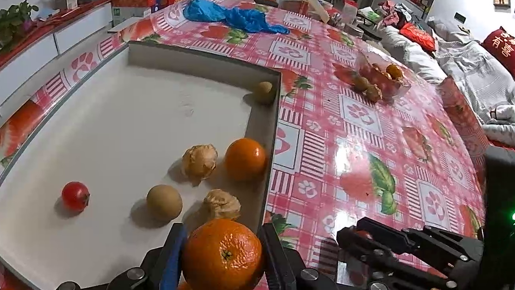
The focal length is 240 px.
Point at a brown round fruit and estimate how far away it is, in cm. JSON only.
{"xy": [164, 203], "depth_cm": 15.7}
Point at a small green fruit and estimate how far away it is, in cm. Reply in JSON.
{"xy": [263, 93], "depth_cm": 25.6}
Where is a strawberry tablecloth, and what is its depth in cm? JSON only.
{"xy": [354, 137], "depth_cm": 26.6}
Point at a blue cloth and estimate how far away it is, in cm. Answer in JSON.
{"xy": [232, 18], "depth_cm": 42.9}
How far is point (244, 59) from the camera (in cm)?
34.0
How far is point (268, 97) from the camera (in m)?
0.257
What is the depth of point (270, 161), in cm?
17.8
